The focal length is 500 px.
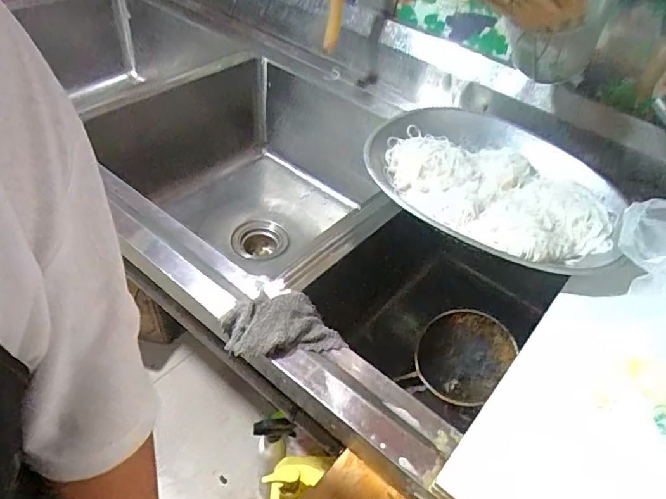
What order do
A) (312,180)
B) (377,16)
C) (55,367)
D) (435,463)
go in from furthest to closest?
(312,180)
(377,16)
(435,463)
(55,367)

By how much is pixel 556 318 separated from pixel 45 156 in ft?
1.847

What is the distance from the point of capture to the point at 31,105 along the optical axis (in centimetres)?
22.2

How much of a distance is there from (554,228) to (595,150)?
21.4 cm

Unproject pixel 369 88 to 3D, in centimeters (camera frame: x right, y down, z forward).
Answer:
(7.1, -31.5, 97.2)

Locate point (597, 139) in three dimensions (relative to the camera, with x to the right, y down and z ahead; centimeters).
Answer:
(39.7, -16.5, 74.6)

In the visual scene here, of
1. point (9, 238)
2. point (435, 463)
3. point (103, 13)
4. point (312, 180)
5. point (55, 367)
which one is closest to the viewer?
point (9, 238)

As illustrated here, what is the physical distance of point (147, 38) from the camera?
1254 millimetres

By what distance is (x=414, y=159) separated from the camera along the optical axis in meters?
0.733

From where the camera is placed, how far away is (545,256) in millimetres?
613

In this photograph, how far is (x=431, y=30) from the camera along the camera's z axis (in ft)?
3.103

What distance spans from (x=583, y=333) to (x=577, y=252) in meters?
0.104

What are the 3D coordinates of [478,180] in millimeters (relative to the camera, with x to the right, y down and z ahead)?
(214, -101, 729)

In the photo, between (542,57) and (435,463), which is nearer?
(435,463)

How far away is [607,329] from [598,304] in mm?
30

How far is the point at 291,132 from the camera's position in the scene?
112.3 centimetres

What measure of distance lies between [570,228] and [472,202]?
13.0cm

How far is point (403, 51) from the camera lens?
93.5cm

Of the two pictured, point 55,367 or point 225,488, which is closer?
point 55,367

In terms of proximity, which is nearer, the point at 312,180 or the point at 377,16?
the point at 377,16

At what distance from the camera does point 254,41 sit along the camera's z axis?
1.071 metres

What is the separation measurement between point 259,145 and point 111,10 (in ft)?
1.854

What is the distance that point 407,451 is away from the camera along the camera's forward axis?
1.546ft
